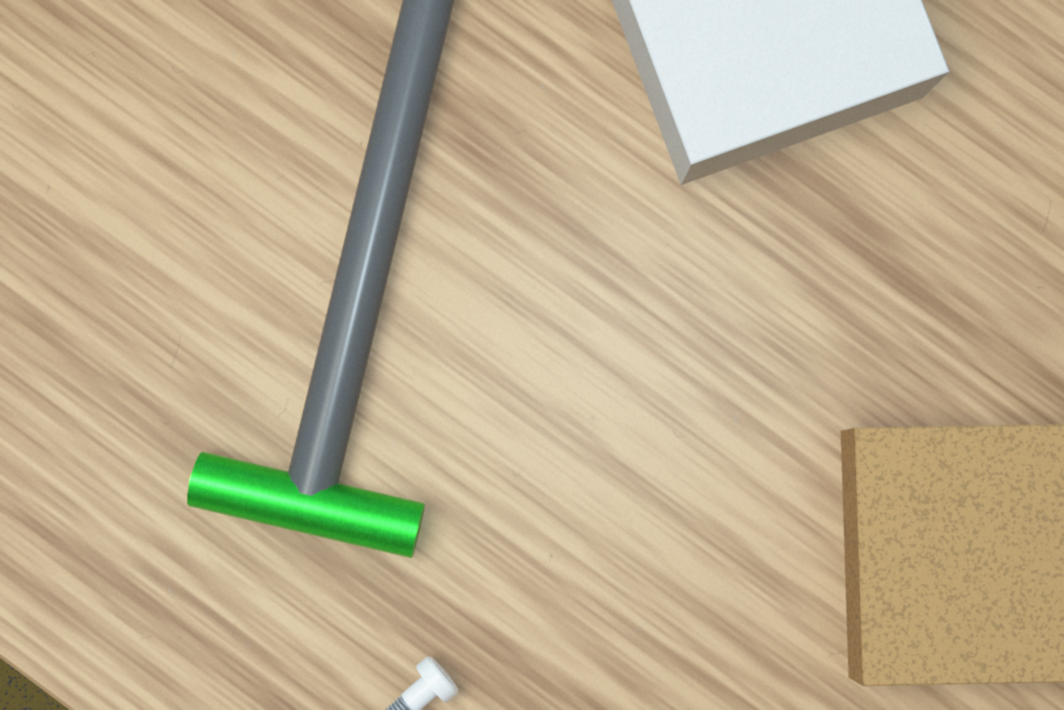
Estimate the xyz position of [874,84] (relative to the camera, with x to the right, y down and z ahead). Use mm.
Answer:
(159, -126, 817)

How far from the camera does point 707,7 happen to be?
82.0 cm

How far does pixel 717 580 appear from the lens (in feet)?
2.804

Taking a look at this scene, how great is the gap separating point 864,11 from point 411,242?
243 millimetres

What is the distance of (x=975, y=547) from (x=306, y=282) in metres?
0.344

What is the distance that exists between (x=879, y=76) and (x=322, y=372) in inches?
11.67

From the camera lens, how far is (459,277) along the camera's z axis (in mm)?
866

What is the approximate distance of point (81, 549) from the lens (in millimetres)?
855

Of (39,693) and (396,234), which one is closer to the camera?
(396,234)

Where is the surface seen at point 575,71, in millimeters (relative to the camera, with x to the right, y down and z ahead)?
(22, -141, 875)

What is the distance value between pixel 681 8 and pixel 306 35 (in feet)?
0.624

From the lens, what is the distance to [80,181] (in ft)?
2.852

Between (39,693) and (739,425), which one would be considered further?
(39,693)

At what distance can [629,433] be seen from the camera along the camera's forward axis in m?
0.860

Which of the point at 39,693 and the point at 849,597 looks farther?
the point at 39,693

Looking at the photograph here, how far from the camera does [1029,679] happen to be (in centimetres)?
81.3

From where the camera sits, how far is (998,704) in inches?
33.47

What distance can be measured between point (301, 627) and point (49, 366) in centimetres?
17.8

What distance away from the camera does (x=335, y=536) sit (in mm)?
836

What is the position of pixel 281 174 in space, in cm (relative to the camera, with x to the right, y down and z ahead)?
(-12.4, -8.9, 87.0)

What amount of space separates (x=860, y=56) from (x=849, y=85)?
0.014 metres
